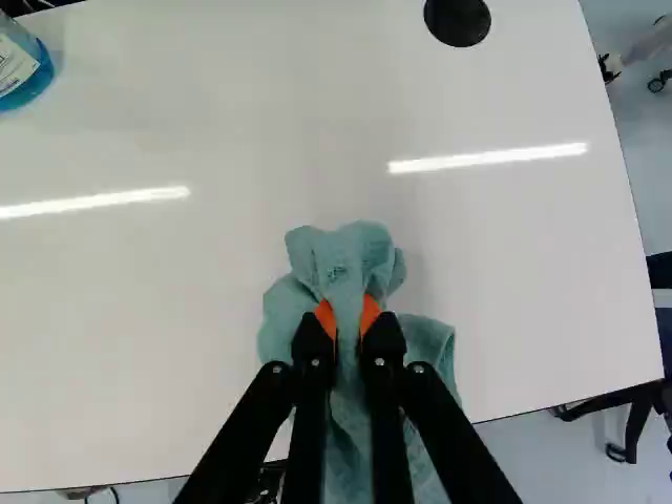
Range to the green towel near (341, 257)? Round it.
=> About 0.15 meters.
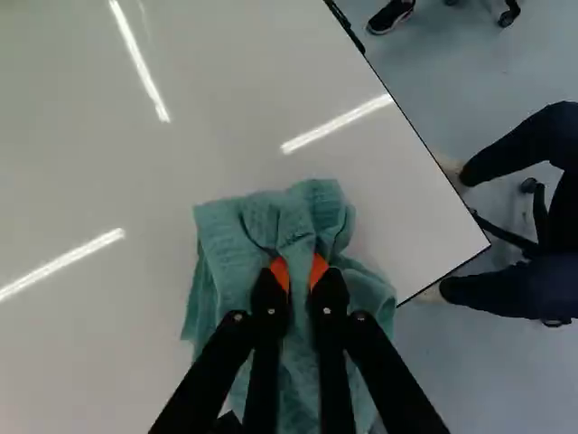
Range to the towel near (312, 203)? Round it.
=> About 0.16 meters.
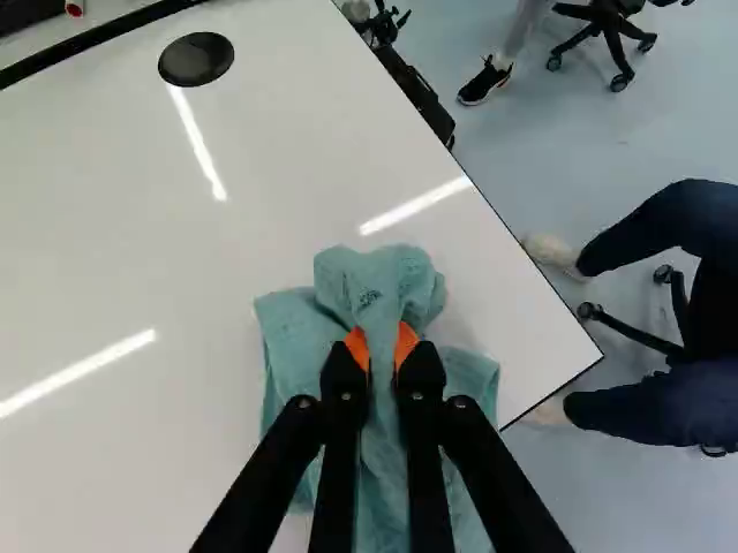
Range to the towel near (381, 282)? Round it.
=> About 0.15 meters.
